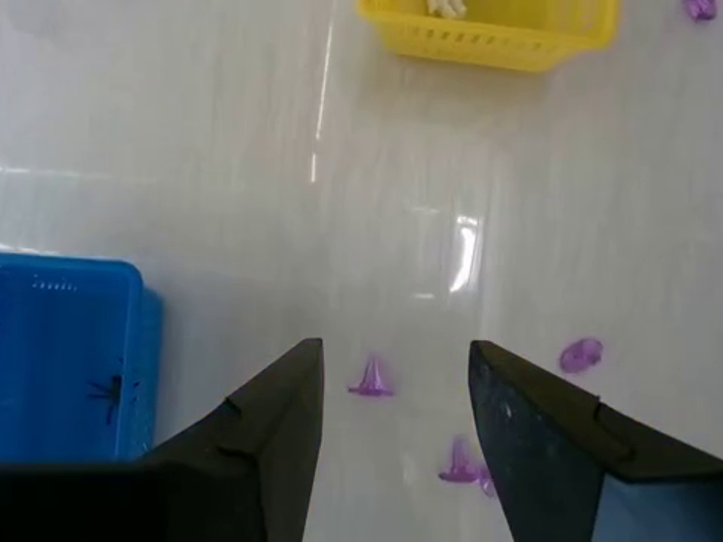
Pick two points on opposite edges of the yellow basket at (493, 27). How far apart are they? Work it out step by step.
True size ≈ 10.4 cm
Edge pixels: (380, 36), (615, 36)
Size in pixels = 615 − 380 = 235 px
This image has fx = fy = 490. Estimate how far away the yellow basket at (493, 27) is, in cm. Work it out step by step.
Distance = focal length × true size ÷ size in pixels = 490 × 10.4 ÷ 235 = 21.7 cm
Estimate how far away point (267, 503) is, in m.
0.061
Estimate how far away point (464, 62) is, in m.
0.265
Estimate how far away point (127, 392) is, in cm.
20.9
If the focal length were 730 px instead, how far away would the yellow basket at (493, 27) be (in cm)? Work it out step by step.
Distance = focal length × true size ÷ size in pixels = 730 × 10.4 ÷ 235 = 32.3 cm
